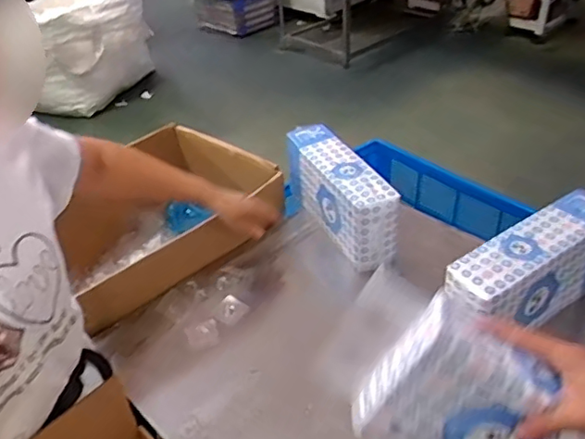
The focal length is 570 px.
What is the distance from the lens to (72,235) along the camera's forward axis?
58.33 inches

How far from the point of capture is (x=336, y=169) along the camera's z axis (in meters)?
1.216

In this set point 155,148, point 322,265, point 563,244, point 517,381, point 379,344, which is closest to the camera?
point 517,381

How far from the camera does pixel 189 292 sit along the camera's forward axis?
114.1cm

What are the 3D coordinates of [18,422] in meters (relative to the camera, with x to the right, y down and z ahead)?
(-0.324, 0.240, 0.660)

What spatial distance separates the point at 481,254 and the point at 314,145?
0.511m

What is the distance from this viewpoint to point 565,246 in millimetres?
974

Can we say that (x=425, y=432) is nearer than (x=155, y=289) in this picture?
Yes

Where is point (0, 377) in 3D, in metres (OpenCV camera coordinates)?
(-0.323, 0.175, 0.617)

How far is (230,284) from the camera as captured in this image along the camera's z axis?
3.853 ft

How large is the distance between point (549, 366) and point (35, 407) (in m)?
0.592

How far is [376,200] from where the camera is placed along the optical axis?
43.63 inches

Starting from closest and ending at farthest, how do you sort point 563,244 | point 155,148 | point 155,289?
1. point 563,244
2. point 155,289
3. point 155,148

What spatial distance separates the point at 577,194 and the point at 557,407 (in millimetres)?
621

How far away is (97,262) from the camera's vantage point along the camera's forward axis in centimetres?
156.5

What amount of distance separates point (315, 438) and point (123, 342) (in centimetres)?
39.2

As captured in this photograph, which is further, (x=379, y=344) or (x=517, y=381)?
(x=379, y=344)

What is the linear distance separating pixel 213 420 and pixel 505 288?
0.503 meters

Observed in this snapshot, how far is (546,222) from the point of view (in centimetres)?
102.3

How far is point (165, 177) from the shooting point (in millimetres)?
1054

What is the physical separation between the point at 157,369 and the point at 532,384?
649 millimetres

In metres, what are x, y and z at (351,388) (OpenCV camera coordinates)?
(0.069, 0.199, 0.673)

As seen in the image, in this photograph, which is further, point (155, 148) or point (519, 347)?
point (155, 148)
